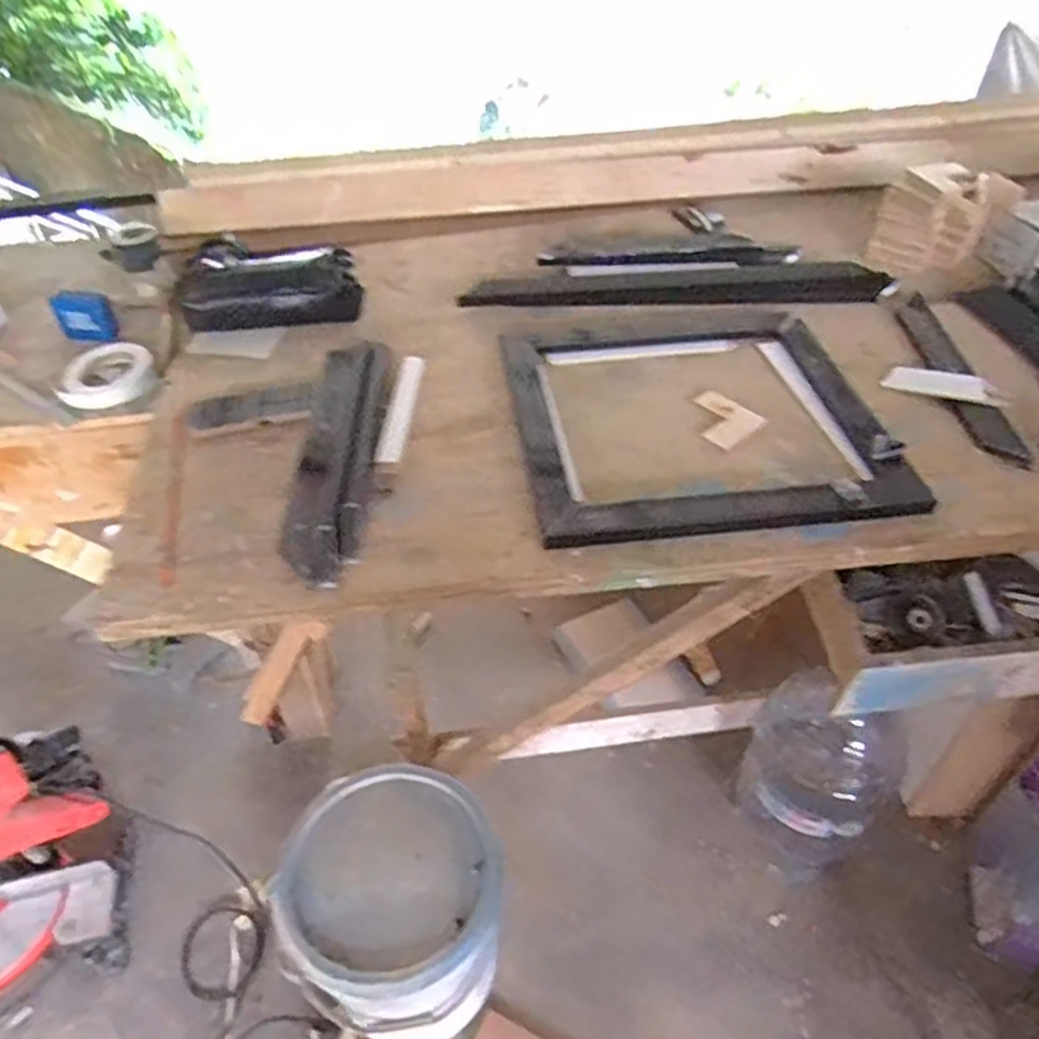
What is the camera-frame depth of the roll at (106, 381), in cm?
113.7
